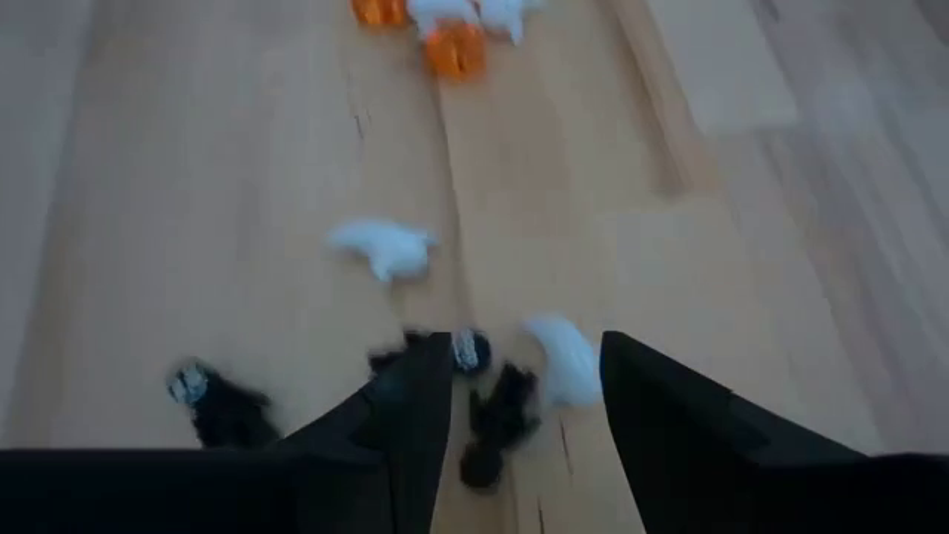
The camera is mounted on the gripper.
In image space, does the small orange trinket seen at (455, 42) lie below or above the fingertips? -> Above.
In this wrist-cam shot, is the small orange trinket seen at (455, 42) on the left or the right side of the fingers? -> Left.
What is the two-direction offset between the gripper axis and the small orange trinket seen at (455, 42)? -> Left 20 mm / up 73 mm.
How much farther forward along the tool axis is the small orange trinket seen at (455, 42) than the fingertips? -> 110 mm.
